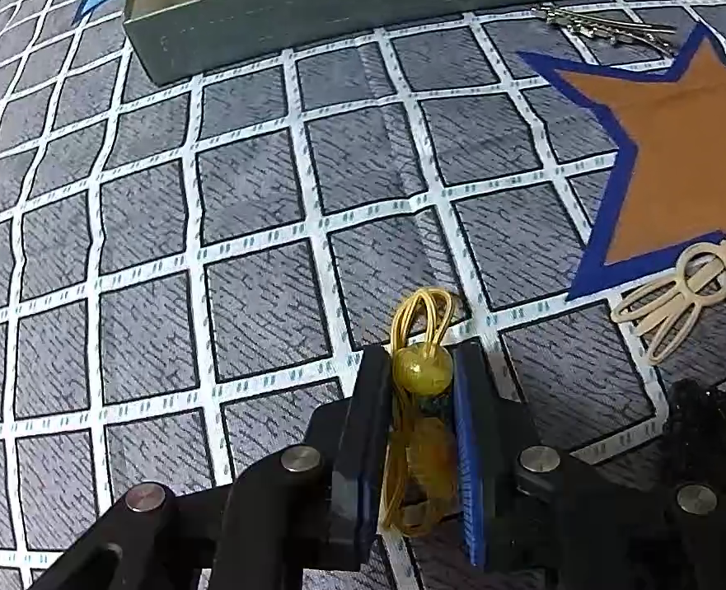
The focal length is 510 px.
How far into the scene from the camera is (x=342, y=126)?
167 mm

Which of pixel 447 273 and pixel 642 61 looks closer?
pixel 447 273

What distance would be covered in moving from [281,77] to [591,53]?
12.6 cm

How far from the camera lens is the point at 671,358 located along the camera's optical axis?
0.404 feet

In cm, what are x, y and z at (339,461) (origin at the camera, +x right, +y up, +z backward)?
(-0.4, -2.8, -8.2)

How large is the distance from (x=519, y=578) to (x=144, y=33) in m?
0.21

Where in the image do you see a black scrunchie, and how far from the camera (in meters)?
(707, 430), 0.108 meters

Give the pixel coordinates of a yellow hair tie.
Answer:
(419, 368)

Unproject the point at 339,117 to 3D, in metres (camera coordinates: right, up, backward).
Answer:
(-0.009, 0.061, -0.169)

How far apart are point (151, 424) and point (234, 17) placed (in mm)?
146

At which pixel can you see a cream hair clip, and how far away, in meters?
(686, 298), 0.125 meters

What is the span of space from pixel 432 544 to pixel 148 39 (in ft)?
0.64

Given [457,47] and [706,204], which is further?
[457,47]

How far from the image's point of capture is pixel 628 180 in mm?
148

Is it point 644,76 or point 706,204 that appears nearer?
point 706,204

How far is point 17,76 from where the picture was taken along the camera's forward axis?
0.708 ft

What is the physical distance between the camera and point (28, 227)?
0.17m

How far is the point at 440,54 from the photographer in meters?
0.18

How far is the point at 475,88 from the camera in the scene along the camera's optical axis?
6.66 inches

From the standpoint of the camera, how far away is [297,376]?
136 mm
